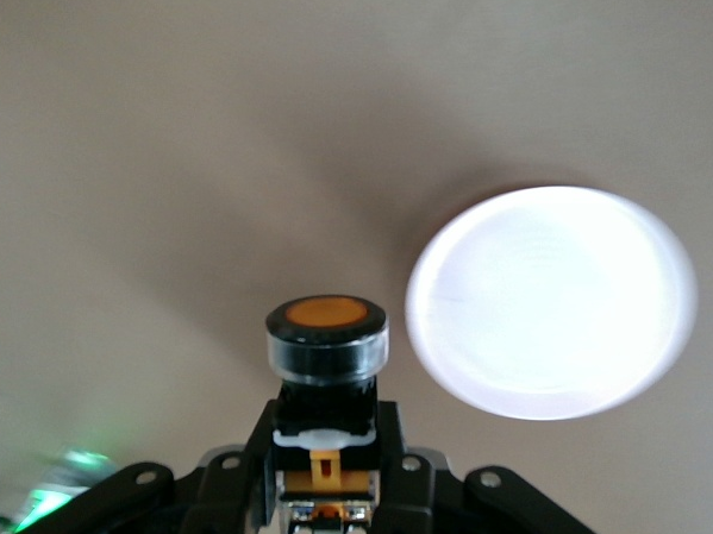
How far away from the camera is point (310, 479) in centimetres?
12.5

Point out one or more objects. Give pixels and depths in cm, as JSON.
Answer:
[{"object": "orange switch", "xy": [325, 374], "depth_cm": 12.0}]

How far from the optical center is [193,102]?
0.33 metres

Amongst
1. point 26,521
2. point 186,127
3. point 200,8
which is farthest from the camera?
point 26,521

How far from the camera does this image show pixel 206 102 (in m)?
0.32

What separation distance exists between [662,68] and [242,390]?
1.301 feet

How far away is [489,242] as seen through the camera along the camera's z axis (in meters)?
0.32

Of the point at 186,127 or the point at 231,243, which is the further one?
the point at 231,243

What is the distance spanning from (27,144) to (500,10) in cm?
36.1

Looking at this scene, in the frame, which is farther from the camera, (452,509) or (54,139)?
(54,139)

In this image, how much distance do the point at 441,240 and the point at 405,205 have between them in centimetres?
3.6

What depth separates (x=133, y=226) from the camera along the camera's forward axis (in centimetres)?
37.4

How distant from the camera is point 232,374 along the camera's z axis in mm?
414

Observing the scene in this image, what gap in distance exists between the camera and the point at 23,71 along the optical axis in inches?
13.39

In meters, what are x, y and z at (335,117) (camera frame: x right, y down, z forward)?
(-0.015, -0.102, 0.312)

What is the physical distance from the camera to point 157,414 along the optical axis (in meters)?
0.45

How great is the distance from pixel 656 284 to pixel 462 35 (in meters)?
0.21

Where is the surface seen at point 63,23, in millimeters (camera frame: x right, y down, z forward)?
(-204, -170, 321)
